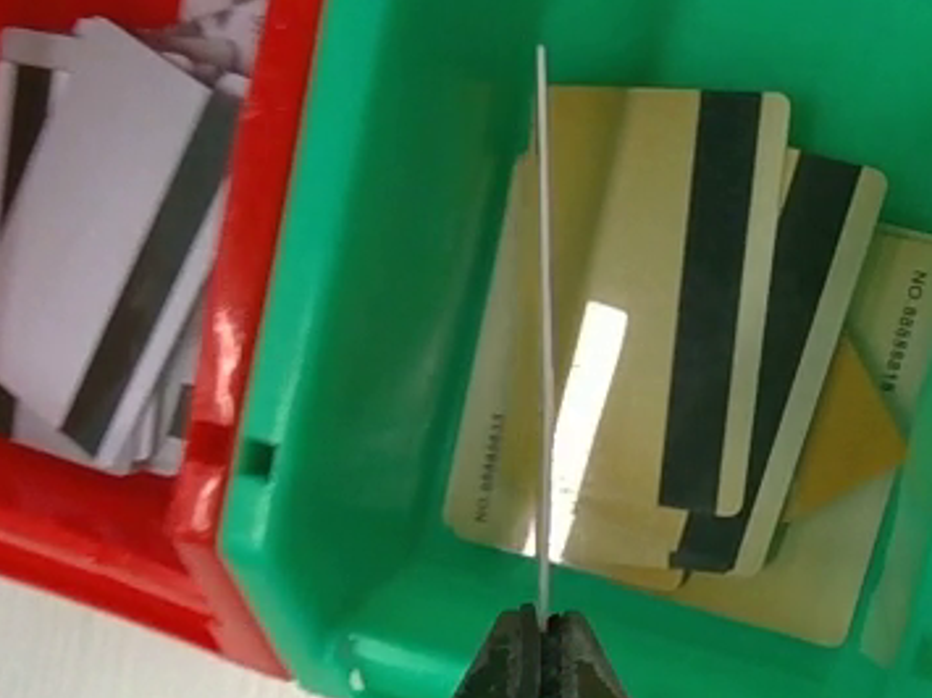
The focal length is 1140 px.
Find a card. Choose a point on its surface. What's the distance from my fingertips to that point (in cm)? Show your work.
Where the fingertips would meet: pixel (541, 633), depth ≈ 15.0 cm
Card: pixel (98, 266), depth ≈ 25.2 cm
Forward = object depth − fingertip depth = 25.2 − 15.0 = 10.2 cm
Right of the fingertips ≈ -10.0 cm
Down from the fingertips ≈ -7.0 cm
Distance = √(forward² + right² + down²) = √(10.2² + (-10.0)² + (-7.0)²) = 15.9 cm
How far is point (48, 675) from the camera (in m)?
0.297
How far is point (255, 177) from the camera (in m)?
0.185
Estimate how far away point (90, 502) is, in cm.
25.1
